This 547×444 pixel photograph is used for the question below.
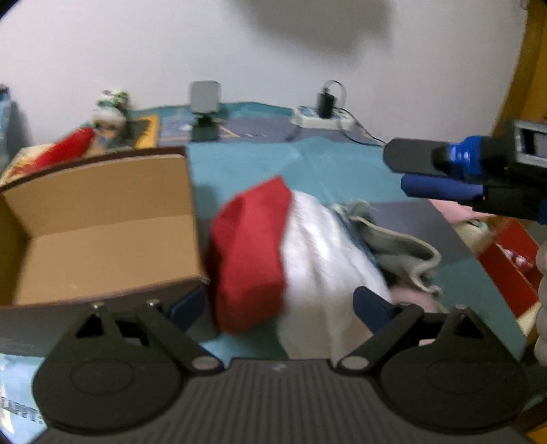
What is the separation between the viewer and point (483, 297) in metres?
0.333

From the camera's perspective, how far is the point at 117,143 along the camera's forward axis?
46.0 centimetres

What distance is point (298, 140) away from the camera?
584mm

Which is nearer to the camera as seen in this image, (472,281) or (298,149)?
(472,281)

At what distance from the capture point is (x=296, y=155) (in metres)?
0.521

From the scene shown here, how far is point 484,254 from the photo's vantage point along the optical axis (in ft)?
1.437

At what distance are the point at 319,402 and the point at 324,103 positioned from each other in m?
0.681

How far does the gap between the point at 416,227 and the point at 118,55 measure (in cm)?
80.6

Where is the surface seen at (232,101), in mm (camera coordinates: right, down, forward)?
(-141, -355, 646)

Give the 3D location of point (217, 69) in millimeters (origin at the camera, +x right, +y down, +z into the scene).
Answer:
(-172, -418, 564)

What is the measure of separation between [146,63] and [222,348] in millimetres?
669

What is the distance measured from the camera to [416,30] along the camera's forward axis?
554 mm

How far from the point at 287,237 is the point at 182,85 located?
604mm

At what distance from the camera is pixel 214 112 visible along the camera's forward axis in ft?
1.772

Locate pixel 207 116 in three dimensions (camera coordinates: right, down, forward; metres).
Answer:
(-0.191, -0.282, 0.581)

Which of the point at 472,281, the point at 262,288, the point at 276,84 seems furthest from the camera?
the point at 276,84

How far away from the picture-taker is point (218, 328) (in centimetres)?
24.7

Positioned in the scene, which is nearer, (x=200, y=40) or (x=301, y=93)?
(x=200, y=40)

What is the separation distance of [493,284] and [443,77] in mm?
797

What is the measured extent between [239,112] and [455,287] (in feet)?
2.208

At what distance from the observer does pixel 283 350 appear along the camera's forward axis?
0.250m

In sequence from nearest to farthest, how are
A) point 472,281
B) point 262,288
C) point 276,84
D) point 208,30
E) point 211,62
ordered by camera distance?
point 262,288
point 472,281
point 208,30
point 211,62
point 276,84

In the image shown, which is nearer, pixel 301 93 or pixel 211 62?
pixel 211 62
